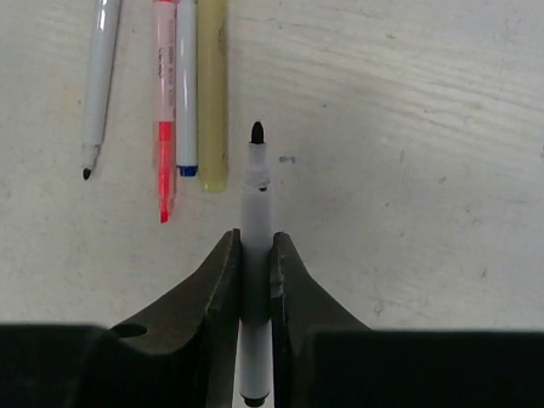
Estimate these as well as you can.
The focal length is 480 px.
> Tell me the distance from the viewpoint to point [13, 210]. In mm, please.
It's roughly 229 mm from the lens.
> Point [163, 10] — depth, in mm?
I'd estimate 191 mm.
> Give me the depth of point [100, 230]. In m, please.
The depth is 0.224 m.
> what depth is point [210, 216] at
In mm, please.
214 mm from the camera.
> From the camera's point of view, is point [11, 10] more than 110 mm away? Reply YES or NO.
YES
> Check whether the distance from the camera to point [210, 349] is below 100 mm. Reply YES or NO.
YES
